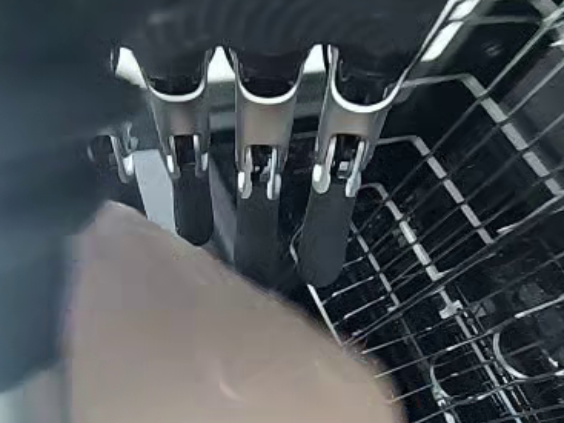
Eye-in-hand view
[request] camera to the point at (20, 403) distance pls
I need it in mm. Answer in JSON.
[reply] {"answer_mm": 59}
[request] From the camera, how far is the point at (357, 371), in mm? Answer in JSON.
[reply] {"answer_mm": 111}
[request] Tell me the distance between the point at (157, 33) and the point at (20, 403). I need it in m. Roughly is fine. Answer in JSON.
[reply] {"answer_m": 0.06}
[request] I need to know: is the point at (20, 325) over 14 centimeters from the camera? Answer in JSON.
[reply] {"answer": false}
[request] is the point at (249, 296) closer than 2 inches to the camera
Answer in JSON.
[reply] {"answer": false}
